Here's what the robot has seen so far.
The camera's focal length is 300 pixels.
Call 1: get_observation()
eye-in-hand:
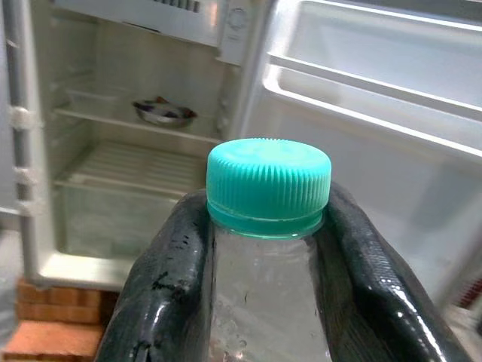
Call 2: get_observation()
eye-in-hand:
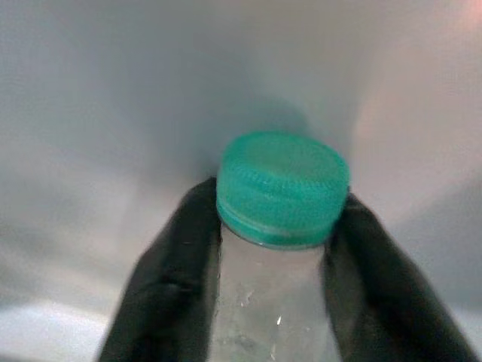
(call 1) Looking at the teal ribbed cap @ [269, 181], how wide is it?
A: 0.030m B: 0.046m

A

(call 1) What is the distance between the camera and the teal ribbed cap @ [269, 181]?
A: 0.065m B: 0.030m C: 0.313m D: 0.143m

A

